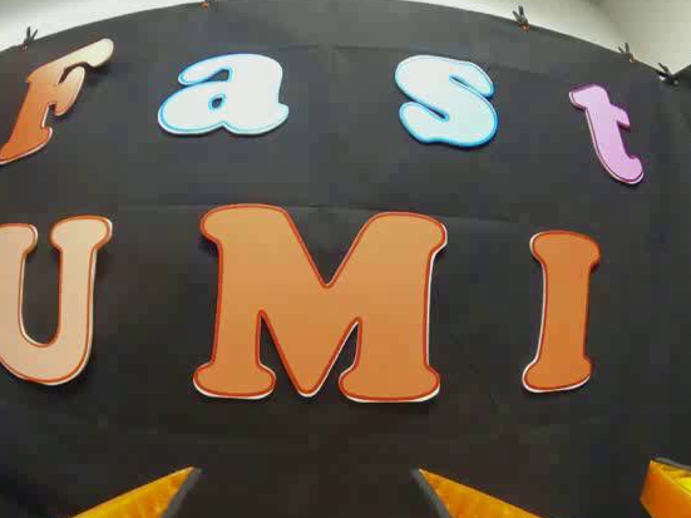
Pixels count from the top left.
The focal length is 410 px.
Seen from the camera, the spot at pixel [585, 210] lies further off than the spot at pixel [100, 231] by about 0.122m.
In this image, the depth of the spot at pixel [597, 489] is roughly 0.611m.
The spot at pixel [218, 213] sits 0.610m from the camera.
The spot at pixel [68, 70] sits 0.640m from the camera.
